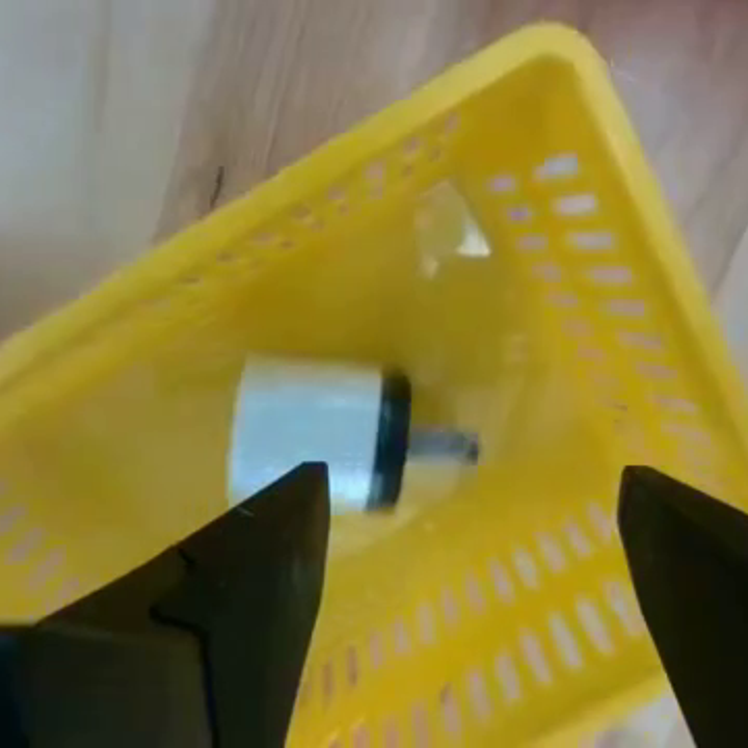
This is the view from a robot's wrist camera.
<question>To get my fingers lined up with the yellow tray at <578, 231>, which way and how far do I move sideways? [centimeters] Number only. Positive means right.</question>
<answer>2</answer>
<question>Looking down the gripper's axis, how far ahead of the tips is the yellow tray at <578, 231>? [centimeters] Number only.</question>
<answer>3</answer>
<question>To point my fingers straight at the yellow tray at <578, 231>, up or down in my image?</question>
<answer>up</answer>
